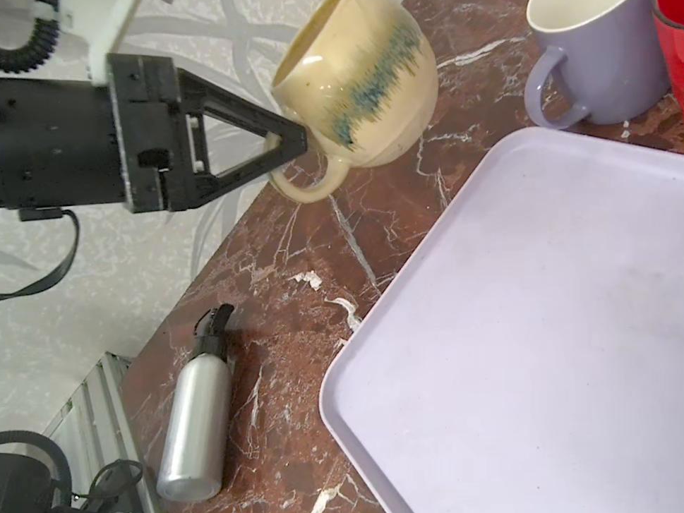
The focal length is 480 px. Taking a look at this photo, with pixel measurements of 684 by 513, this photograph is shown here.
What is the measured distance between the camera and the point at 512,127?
15.91 inches

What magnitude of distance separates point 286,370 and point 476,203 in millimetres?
216

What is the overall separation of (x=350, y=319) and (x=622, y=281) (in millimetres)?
222

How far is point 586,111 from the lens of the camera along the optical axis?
329 millimetres

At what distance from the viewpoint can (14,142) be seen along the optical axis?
0.770 ft

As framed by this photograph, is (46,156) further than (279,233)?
No

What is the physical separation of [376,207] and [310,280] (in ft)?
0.307

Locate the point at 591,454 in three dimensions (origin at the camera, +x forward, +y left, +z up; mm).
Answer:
(227, -130, -97)

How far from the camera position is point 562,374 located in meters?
0.259

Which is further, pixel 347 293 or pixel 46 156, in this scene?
pixel 347 293

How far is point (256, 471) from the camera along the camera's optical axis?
39.4 centimetres

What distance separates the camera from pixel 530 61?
17.13 inches

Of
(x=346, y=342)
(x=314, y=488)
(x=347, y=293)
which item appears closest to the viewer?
(x=314, y=488)

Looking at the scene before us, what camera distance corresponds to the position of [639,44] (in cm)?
27.8

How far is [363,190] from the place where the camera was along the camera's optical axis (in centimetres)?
50.6

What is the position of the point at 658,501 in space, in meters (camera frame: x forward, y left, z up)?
(0.198, -0.148, -0.107)

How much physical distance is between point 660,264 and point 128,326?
26.74 inches

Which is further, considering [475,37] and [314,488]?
[475,37]

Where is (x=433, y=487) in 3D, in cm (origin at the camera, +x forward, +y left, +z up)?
(27.9, -5.6, -13.1)

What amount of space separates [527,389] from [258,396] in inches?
10.10

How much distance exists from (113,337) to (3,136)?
539 mm

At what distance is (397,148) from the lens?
0.991ft

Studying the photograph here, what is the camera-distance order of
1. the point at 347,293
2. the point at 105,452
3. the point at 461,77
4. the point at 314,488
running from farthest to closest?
the point at 105,452
the point at 461,77
the point at 347,293
the point at 314,488
